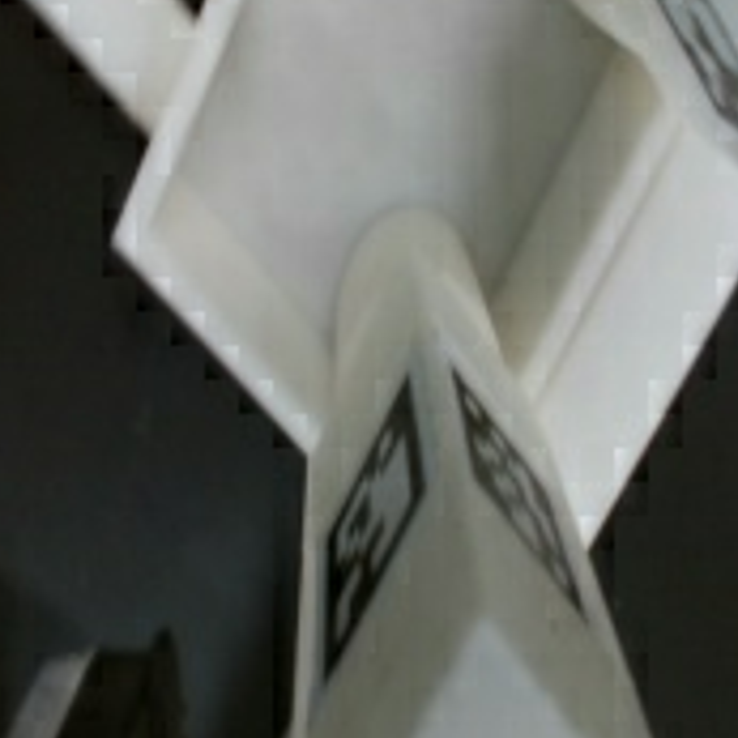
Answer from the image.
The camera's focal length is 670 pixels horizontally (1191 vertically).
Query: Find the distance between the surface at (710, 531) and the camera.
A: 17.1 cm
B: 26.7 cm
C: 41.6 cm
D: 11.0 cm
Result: A
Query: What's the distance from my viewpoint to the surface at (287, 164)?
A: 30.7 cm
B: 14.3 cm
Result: B
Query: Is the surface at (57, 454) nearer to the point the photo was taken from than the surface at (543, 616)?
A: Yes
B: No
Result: B
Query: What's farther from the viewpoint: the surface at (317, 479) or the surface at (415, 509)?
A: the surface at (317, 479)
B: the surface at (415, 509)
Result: A
